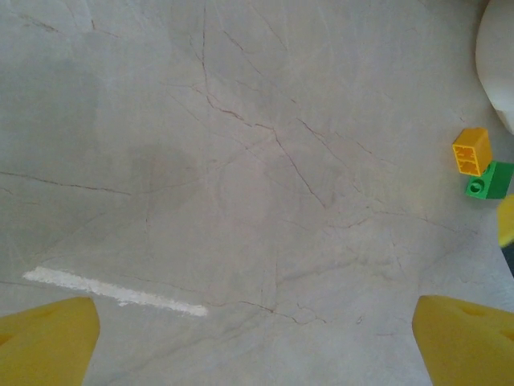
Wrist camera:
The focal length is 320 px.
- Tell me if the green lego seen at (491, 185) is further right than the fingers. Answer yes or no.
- Yes
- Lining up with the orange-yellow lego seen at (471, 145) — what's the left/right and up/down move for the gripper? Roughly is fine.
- Right: 16 centimetres / up: 0 centimetres
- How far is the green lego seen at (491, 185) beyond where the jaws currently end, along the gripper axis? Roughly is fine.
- 16 centimetres
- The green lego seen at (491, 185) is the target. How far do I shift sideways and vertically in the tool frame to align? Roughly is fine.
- Right: 20 centimetres / down: 3 centimetres
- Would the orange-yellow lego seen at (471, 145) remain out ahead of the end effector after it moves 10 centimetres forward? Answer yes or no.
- Yes
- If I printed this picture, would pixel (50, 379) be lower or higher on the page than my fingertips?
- Lower
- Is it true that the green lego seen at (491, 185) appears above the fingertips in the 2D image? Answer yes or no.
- Yes
